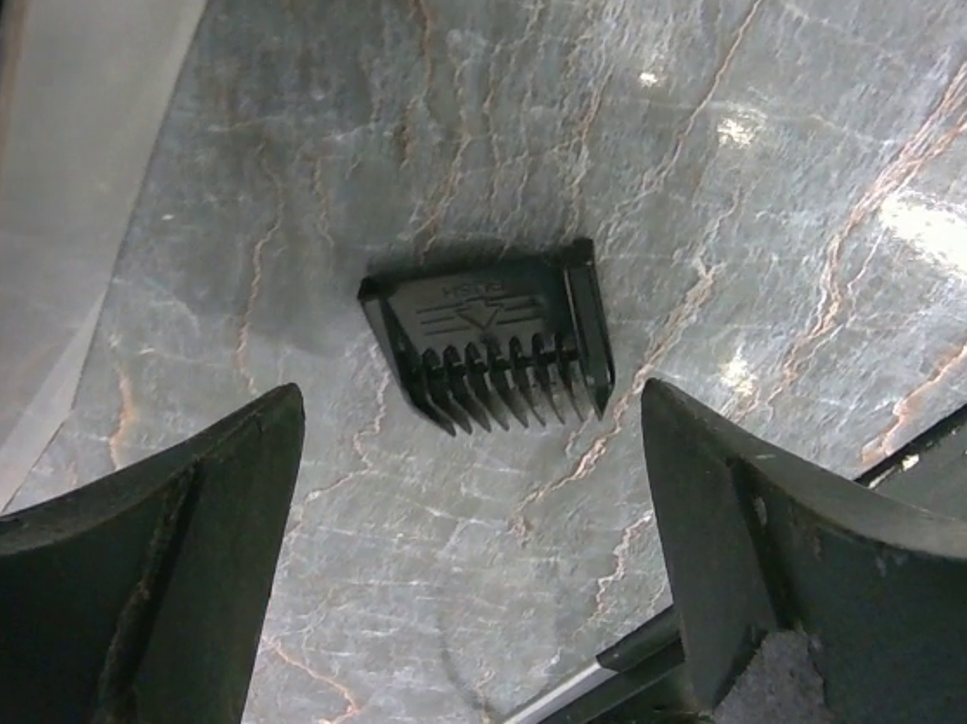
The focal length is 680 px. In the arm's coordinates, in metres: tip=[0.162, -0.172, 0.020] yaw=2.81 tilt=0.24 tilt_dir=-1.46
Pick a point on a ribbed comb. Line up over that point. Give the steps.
Ribbed comb: at (498, 343)
Going straight down, the gripper lands at: (473, 381)
Gap right in the picture ≈ 0.006 m
Gap up in the picture ≈ 0.011 m
Picture right, in the arm's axes = (cos(yaw), sin(yaw)) = (cos(2.81), sin(2.81)) = (-0.946, 0.326)
Picture up, in the arm's axes = (-sin(yaw), cos(yaw)) = (-0.326, -0.946)
Move = gap right × picture right + gap up × picture up = 0.006 × (-0.946, 0.326) + 0.011 × (-0.326, -0.946) = (-0.009, -0.008) m
New position = tip + move = (0.162, -0.172) + (-0.009, -0.008) = (0.153, -0.180) m
Length of the move = √((-0.009)² + (-0.008)²) = 0.012 m
Already lined up (within 0.02 m)? 0.012 < 0.02, so yes
